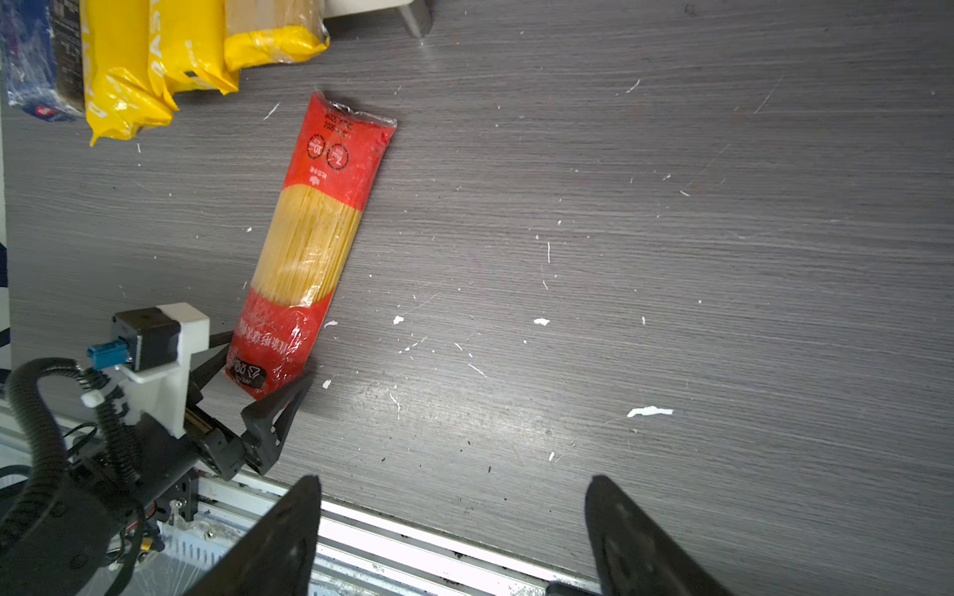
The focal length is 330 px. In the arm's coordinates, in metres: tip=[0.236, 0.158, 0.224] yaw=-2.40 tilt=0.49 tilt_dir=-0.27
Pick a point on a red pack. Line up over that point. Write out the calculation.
Red pack: at (343, 137)
Going straight down, the gripper lands at: (530, 348)
Error right in the image ≈ -0.166 m
Error up in the image ≈ 0.177 m
Image right, in the arm's axes = (cos(yaw), sin(yaw)) = (cos(-2.40), sin(-2.40)) = (-0.737, -0.675)
Image up, in the arm's axes = (-sin(yaw), cos(yaw)) = (0.675, -0.737)
Move = error right × image right + error up × image up = -0.166 × (-0.737, -0.675) + 0.177 × (0.675, -0.737) = (0.242, -0.018) m
New position = tip + move = (0.236, 0.158) + (0.242, -0.018) = (0.478, 0.140) m
Distance to move = √(0.242² + (-0.018)²) = 0.243 m
Already lined up (within 0.02 m)? 0.243 ≥ 0.02, so no
